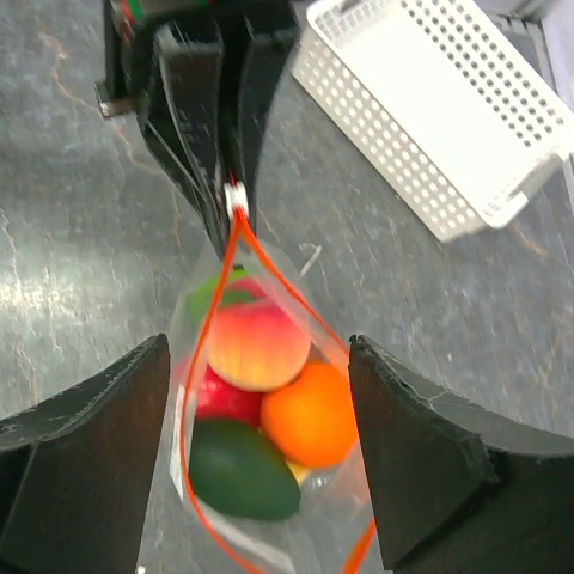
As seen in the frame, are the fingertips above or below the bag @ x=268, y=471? Above.
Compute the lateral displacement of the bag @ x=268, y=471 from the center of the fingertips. Right by 0.5 centimeters.
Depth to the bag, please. 30.6 centimeters.
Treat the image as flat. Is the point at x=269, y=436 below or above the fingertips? Below.
